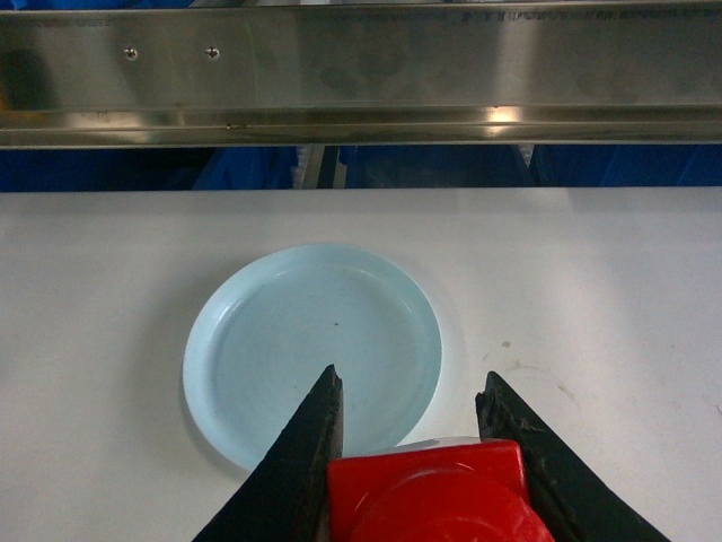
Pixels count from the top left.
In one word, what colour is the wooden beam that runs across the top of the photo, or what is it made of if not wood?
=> Metal.
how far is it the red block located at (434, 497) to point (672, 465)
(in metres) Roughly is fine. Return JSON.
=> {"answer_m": 0.31}
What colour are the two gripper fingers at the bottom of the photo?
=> Black.
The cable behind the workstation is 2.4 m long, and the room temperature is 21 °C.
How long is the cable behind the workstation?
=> The cable behind the workstation is 2.4 m long.
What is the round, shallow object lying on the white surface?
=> It is a plate.
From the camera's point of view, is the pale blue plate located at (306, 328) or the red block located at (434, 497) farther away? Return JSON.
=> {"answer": "pale blue plate"}
